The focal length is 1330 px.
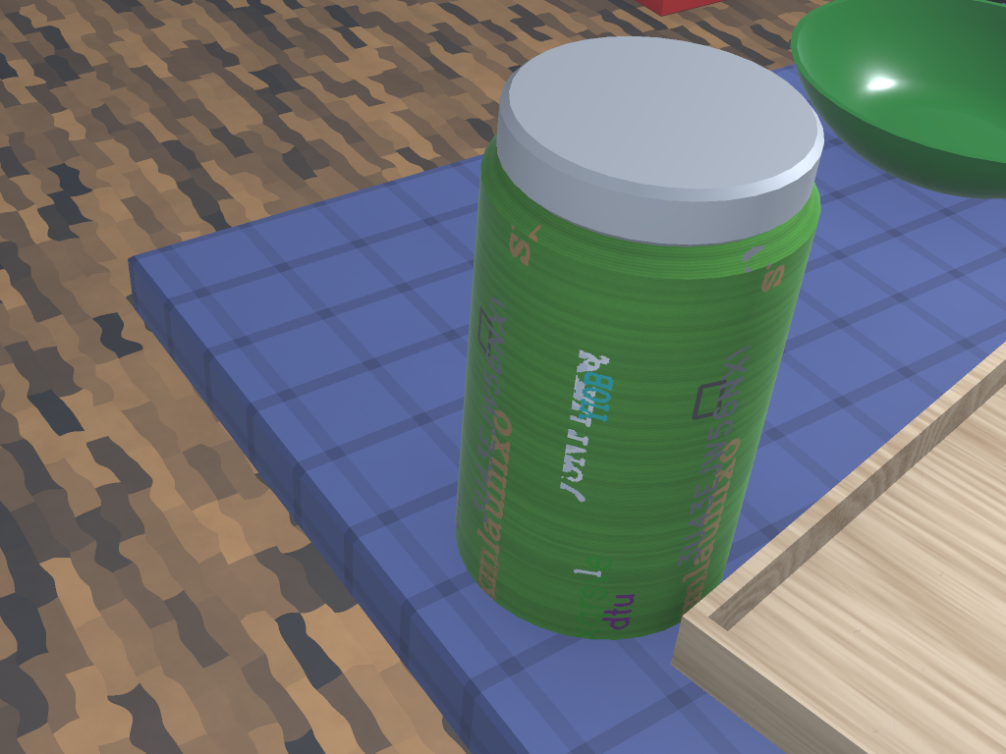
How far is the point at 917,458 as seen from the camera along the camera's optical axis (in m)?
0.436

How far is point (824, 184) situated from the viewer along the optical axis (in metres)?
0.582

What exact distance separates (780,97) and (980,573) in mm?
171

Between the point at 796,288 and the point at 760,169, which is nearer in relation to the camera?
the point at 760,169

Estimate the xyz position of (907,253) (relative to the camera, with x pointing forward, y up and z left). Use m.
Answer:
(0.544, 0.050, -0.165)

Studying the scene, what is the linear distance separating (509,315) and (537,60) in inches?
2.48

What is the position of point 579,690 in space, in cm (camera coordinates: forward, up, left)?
(36.5, -8.6, -2.1)

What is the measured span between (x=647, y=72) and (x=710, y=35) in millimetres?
2101

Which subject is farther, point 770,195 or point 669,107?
point 669,107

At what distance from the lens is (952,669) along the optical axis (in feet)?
1.225

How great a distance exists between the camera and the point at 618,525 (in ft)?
1.122

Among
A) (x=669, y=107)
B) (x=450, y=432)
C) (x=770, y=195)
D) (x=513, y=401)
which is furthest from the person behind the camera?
(x=450, y=432)

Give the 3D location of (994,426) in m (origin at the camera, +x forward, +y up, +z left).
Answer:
(0.456, -0.017, -0.168)

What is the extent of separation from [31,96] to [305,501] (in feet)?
5.773

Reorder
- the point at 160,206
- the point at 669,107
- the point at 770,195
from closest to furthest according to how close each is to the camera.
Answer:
the point at 770,195 → the point at 669,107 → the point at 160,206

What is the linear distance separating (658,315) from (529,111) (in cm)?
5.5

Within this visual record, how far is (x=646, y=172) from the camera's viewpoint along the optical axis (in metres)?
0.287

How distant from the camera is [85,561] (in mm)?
1313

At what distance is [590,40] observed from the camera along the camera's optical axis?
13.15 inches

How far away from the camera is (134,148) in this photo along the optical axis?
190.6 cm

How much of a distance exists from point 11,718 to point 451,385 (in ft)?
2.867

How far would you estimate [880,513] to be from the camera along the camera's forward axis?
419 mm

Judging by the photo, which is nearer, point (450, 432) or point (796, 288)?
point (796, 288)
